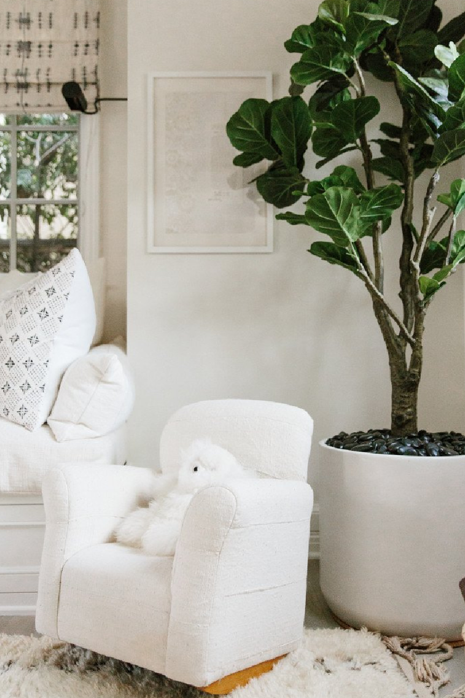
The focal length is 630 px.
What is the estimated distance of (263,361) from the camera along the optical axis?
2341 millimetres

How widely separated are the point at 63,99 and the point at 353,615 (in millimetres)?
2285

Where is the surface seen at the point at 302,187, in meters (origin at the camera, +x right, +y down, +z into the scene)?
(0.24, -0.56, 2.17)

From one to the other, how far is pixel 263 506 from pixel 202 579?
0.65 feet

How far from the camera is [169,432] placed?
5.79ft

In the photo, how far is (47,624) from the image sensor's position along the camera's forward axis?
1433 mm

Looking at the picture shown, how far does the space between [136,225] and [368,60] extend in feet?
3.23

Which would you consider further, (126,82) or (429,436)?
(126,82)

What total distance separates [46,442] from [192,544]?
73cm

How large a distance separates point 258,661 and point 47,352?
105 cm

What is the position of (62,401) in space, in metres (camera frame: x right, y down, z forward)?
(-0.50, 0.16, 1.87)

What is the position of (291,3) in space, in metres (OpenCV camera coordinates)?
(0.22, -1.28, 2.33)

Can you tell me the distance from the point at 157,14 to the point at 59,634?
2087 mm

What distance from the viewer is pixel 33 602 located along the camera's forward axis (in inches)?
73.2

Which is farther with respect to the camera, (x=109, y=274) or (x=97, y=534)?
(x=109, y=274)

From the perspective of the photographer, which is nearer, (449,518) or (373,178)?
(449,518)

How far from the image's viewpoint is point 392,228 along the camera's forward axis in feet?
7.61

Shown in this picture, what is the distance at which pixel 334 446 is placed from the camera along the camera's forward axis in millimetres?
1862

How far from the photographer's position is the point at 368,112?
1834 millimetres

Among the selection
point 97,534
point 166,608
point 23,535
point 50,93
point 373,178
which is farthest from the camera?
point 50,93

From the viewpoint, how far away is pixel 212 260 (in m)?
2.33

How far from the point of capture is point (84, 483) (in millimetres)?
1531

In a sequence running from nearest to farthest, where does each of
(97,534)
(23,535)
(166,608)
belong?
(166,608), (97,534), (23,535)
